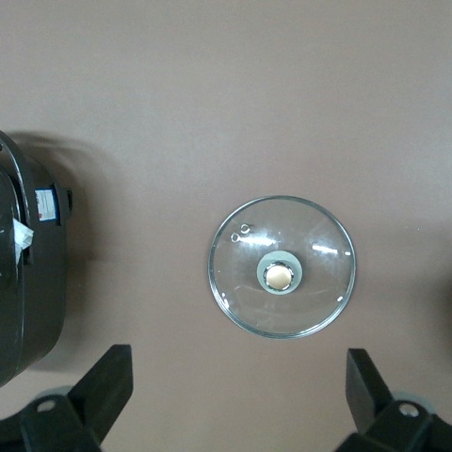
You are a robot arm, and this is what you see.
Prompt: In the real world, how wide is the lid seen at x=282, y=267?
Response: 9.5 inches

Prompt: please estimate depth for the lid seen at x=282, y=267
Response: 22.3 inches

